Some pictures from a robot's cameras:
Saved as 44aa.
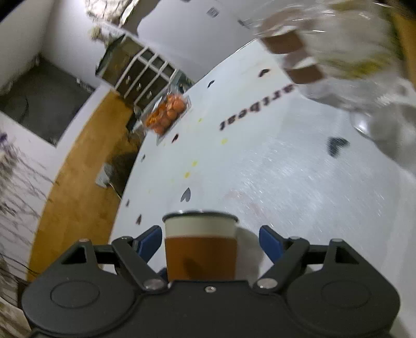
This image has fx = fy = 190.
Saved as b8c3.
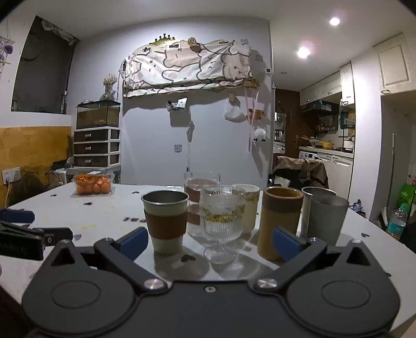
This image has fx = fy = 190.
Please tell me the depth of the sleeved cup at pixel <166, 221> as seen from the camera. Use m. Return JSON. {"estimate_m": 0.305}
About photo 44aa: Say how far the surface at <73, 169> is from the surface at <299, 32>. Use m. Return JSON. {"estimate_m": 1.372}
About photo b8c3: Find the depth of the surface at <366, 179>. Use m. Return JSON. {"estimate_m": 1.448}
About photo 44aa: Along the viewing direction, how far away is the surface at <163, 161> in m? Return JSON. {"estimate_m": 0.507}
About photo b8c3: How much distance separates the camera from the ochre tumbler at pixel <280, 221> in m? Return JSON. {"estimate_m": 0.295}
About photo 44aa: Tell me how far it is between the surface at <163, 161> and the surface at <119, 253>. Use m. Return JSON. {"estimate_m": 0.448}
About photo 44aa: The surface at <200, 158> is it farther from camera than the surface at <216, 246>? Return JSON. {"estimate": true}
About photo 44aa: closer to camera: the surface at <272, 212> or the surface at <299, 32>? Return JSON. {"estimate": "surface at <299, 32>"}
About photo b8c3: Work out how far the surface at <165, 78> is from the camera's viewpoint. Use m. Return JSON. {"estimate_m": 1.241}
